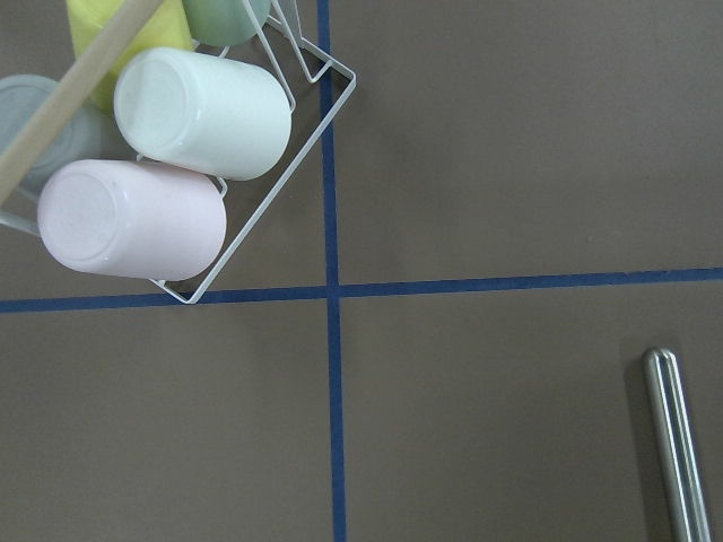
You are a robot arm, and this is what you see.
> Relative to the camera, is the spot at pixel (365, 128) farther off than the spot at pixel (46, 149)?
Yes.
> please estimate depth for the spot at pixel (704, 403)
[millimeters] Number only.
408
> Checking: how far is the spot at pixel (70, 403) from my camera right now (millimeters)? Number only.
412
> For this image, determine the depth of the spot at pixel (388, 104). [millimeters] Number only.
435
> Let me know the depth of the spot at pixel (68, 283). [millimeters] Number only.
422
